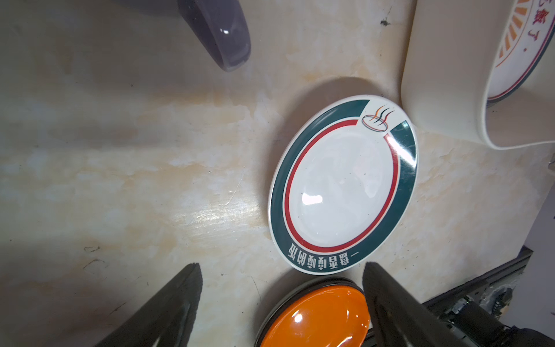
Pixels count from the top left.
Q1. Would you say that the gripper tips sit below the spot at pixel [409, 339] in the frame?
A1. No.

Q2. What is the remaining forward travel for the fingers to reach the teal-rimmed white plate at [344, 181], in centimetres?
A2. Approximately 12.0 centimetres.

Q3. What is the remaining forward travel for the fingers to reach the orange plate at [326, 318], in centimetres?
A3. Approximately 8.3 centimetres.

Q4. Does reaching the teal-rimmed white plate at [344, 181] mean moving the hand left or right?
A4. Right.

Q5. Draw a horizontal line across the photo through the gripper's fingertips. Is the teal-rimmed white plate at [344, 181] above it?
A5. Yes.

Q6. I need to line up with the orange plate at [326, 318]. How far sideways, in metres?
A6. Right by 0.064 metres.

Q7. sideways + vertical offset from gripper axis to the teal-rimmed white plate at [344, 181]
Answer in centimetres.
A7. Right by 7.2 centimetres; down by 2.0 centimetres.

